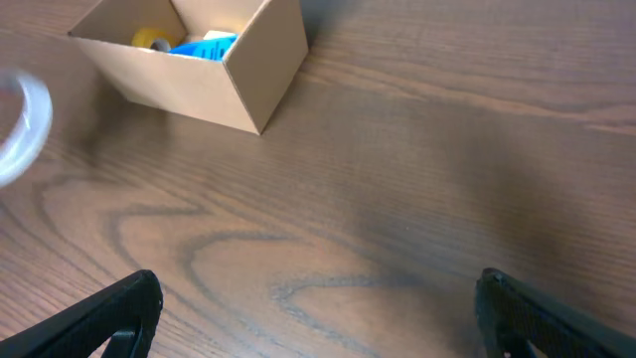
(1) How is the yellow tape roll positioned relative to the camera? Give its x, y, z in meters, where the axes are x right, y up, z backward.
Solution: -0.193, 0.165, -0.383
